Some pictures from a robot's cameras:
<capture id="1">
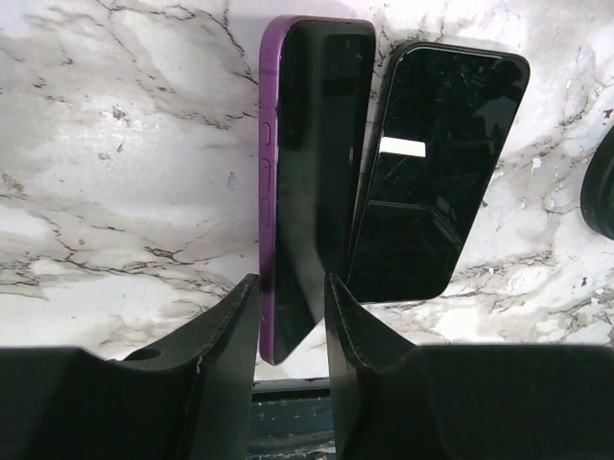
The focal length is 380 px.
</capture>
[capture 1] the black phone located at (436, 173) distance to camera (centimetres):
19
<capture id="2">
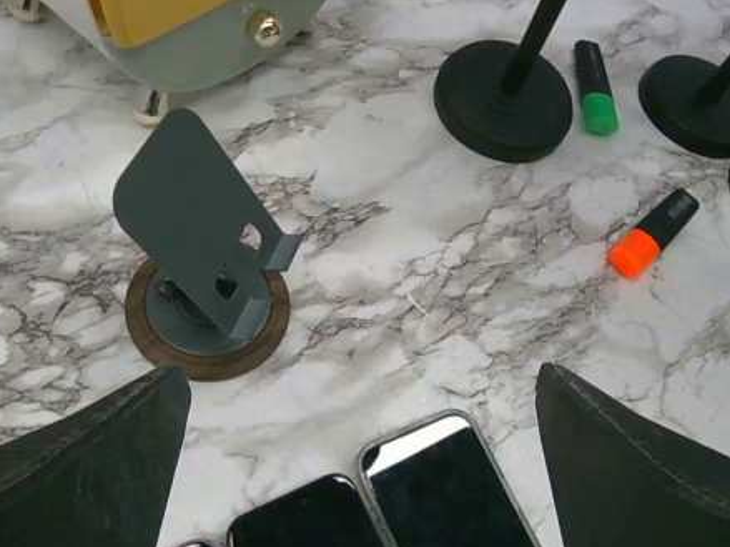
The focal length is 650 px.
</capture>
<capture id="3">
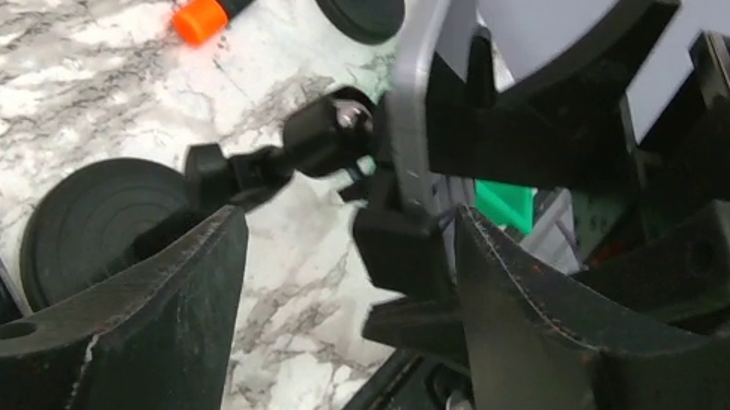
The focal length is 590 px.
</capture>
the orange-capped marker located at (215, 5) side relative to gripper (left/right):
left
